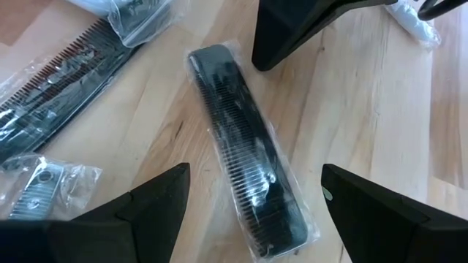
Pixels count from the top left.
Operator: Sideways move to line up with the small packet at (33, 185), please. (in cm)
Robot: 10.3 centimeters left
